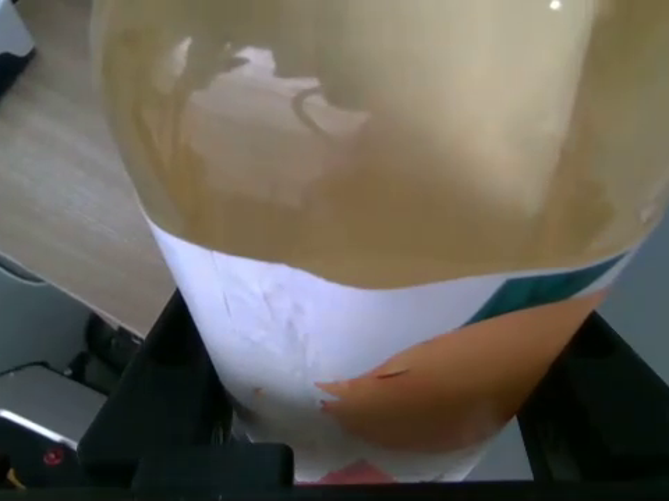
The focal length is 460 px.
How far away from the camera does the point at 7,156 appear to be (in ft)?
1.377

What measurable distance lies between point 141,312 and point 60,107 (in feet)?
0.767

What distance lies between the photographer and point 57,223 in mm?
400

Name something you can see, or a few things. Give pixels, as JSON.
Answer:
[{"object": "bottle", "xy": [406, 209]}]

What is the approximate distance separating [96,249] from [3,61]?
19.5 cm

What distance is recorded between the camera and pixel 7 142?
0.426m

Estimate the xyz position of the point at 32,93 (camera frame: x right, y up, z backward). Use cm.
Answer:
(-30.7, 16.0, -44.9)

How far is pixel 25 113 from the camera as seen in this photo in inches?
17.34

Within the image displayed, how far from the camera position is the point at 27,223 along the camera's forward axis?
39.3cm

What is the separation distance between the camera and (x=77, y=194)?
1.368 ft

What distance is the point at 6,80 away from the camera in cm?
41.5

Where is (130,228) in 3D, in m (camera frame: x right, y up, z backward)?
(-0.191, 0.020, -0.418)

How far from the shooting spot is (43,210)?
40.2 cm
